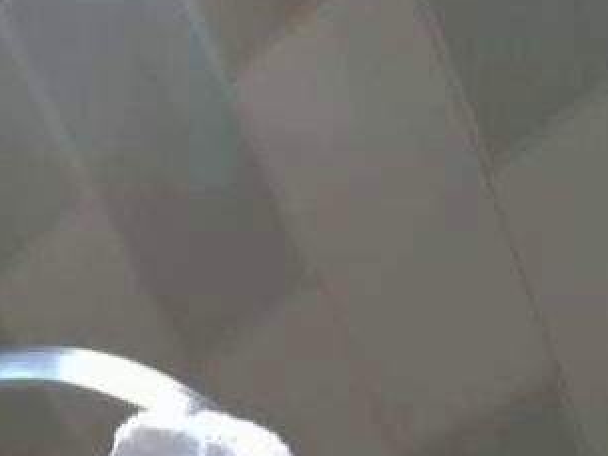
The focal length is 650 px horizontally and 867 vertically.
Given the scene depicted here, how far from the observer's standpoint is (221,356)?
44.71 inches

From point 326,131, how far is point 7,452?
81.6 centimetres

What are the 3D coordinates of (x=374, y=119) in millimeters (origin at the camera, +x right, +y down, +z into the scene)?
(100, -117, 1002)

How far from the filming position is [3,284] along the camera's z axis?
1165mm

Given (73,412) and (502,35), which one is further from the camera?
(73,412)

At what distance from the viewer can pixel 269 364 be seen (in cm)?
112.6

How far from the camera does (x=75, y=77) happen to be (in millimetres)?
1047

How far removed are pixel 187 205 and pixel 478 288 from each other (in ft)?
1.55

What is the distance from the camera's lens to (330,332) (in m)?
1.10

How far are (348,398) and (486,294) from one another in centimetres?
26.0

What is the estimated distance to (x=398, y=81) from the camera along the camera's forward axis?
98.6 cm

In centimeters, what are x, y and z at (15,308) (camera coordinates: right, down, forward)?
(-54.6, 11.1, 117.5)

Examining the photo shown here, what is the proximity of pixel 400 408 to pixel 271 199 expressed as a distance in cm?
34.8

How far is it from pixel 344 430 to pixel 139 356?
382mm

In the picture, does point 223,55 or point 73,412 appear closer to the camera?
point 223,55

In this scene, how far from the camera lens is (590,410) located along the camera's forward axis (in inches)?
42.69

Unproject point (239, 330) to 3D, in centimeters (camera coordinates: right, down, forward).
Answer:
(-11.2, 13.3, 111.7)

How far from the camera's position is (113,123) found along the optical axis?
1.06 meters

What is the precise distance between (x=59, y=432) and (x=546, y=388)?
88.8 centimetres

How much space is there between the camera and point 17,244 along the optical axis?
3.746 ft
